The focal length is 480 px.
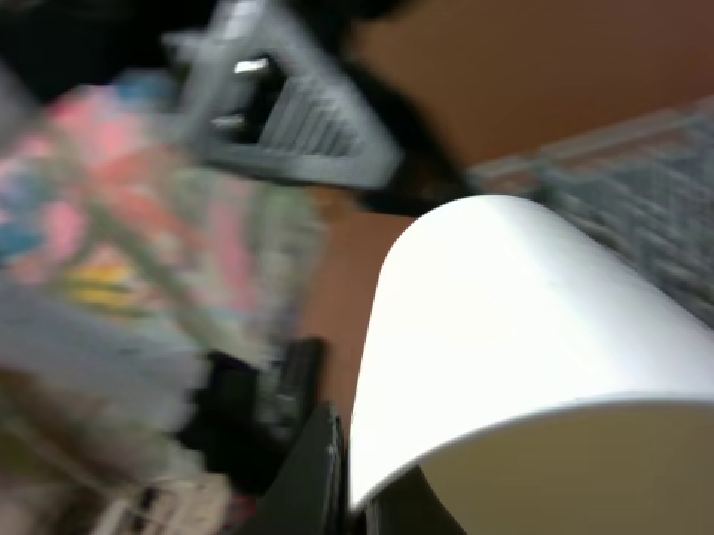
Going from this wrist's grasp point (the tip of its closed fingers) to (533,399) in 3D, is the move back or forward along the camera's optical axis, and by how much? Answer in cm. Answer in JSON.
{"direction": "back", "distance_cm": 3.5}

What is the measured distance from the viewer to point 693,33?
2.336 feet

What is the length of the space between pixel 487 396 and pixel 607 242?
0.606 metres

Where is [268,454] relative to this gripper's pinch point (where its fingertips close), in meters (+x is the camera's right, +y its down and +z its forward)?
(-0.089, 0.159, 0.403)

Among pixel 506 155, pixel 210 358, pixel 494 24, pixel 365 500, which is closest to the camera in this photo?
pixel 365 500

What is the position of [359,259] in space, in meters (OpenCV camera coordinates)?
(0.004, -0.014, 0.814)

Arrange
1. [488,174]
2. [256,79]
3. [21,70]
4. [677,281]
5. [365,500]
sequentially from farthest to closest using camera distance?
[488,174] → [677,281] → [21,70] → [256,79] → [365,500]

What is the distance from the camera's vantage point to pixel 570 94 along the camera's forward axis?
0.783 meters

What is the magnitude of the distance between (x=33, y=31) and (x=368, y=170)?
0.627 ft

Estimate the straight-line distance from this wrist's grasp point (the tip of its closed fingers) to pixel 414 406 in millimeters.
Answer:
31

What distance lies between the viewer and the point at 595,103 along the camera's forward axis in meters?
0.787

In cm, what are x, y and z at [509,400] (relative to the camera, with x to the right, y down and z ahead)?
(1.9, 1.7, 6.1)

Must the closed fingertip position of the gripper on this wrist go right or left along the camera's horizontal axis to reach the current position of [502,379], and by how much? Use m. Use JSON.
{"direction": "right", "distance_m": 0.021}

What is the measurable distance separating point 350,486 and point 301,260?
3.316 ft

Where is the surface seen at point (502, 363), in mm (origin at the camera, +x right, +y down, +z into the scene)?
(20, 13, 67)

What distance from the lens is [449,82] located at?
0.790 meters

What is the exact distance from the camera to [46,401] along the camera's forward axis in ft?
4.453

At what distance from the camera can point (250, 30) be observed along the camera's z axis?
164 millimetres

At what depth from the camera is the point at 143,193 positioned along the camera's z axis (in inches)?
39.67

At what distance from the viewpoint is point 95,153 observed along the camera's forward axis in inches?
37.78

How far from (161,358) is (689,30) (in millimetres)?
839

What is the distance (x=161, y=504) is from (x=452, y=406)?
1.722m

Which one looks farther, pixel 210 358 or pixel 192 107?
pixel 210 358

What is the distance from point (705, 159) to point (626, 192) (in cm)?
9.3

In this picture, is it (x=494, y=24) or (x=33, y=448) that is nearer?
(x=494, y=24)

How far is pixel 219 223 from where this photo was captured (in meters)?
1.030

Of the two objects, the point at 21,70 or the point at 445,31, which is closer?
the point at 21,70
